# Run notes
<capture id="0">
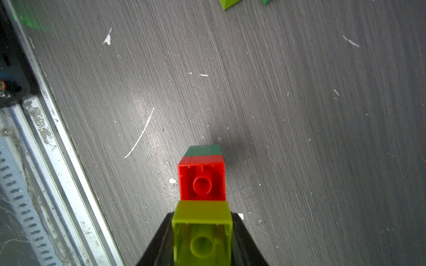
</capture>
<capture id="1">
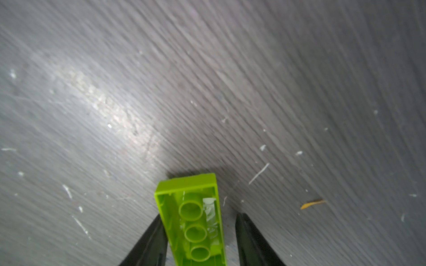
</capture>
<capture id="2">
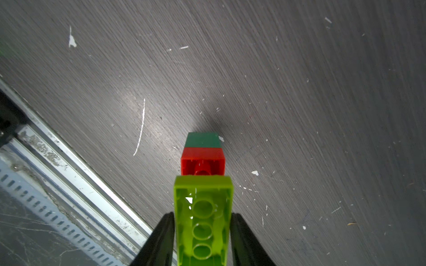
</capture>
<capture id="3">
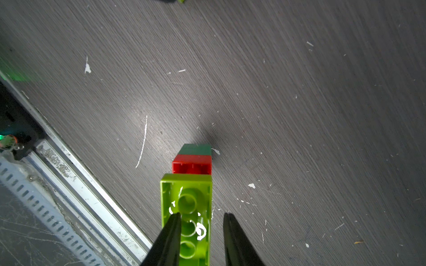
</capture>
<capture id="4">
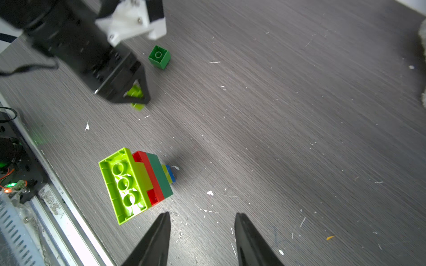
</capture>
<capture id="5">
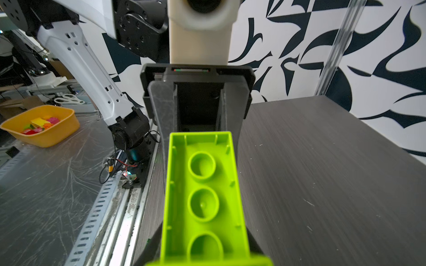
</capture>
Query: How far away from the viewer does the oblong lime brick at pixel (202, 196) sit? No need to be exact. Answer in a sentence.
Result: Its depth is about 0.07 m.
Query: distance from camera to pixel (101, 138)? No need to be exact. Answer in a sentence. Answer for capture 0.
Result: It's about 0.20 m away.
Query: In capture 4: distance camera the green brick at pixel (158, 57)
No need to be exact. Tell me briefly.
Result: 0.30 m or so.
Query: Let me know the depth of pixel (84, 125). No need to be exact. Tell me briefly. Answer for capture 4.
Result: Maybe 0.30 m.
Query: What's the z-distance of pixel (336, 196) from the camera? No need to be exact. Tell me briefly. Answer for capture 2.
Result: 0.24 m or so.
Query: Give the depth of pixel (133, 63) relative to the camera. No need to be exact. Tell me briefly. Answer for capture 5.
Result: Approximately 0.60 m.
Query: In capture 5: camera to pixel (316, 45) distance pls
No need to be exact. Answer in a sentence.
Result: That's 0.64 m.
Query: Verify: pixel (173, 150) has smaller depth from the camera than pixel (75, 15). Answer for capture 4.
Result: Nope.
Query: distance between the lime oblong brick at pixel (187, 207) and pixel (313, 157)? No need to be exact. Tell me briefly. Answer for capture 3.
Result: About 0.20 m.
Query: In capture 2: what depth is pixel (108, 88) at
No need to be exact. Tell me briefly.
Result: About 0.18 m.
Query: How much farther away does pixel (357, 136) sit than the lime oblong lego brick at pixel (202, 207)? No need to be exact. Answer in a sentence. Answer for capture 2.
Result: It's 0.14 m farther away.
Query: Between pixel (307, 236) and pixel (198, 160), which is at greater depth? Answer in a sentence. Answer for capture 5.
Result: Pixel (307, 236) is deeper.
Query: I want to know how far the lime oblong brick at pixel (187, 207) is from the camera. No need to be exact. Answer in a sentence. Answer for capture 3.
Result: The lime oblong brick at pixel (187, 207) sits about 0.09 m away.
